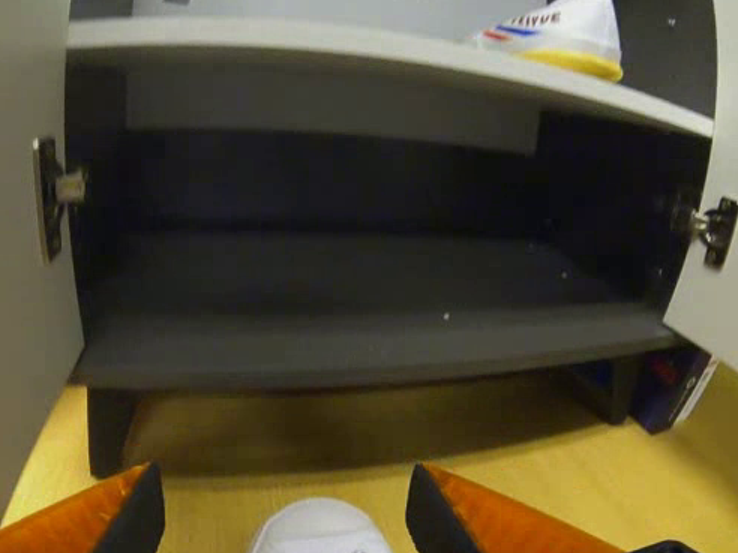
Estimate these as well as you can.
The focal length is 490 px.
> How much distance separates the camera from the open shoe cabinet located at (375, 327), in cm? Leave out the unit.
29.8
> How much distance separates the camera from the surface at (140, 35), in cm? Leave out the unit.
17.4
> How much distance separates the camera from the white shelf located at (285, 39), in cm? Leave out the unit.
19.3
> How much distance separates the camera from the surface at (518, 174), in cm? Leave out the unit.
53.7
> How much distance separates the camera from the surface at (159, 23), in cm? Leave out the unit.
17.4
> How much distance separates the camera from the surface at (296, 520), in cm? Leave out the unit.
22.4
